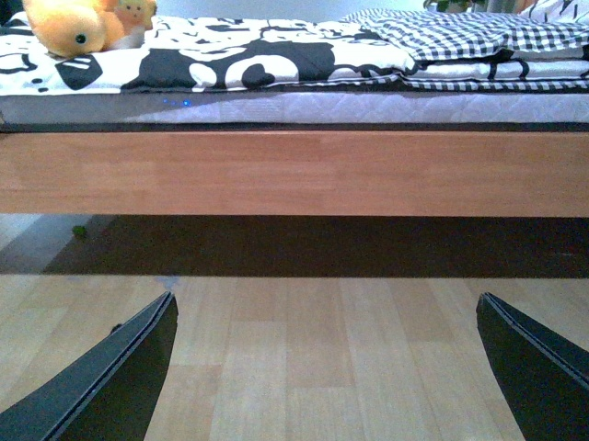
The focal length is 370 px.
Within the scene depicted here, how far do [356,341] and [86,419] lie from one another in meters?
0.76

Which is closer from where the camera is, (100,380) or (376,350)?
(100,380)

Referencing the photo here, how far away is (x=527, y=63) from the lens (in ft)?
2.19

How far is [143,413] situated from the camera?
0.271 feet

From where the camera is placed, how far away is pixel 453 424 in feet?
1.98

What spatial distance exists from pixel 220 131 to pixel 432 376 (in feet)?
2.00

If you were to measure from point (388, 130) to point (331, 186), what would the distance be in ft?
0.49

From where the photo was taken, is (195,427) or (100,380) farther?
(195,427)

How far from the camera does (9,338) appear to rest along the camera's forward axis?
2.522 ft

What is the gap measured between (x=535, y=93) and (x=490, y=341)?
75.4cm

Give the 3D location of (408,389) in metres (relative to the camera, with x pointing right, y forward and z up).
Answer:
(0.208, 0.668, -0.303)

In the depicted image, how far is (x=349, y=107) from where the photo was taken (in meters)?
0.67

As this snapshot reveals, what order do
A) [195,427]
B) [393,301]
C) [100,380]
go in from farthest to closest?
1. [393,301]
2. [195,427]
3. [100,380]

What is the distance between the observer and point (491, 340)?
0.09 meters

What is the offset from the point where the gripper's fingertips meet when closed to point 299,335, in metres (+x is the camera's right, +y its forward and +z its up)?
(0.003, 0.684, -0.217)

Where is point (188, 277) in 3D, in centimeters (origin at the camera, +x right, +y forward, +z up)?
(-27.2, 93.5, -13.7)

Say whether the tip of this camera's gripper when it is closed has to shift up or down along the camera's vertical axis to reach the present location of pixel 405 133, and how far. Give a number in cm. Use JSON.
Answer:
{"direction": "up", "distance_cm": 18.8}

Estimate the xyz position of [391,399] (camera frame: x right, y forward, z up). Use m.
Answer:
(0.173, 0.650, -0.313)

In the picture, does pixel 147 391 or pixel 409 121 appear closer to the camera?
pixel 147 391

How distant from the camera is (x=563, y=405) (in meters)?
0.07

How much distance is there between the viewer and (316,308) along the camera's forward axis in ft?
2.80

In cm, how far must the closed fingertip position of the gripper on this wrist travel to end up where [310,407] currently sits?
61.6

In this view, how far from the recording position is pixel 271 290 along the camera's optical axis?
2.960 ft

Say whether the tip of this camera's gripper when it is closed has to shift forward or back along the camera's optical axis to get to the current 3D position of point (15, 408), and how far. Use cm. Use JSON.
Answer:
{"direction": "back", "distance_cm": 3.9}

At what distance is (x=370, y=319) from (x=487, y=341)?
0.76 meters

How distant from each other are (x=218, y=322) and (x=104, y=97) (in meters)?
0.51

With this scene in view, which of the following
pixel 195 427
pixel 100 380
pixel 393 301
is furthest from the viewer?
pixel 393 301
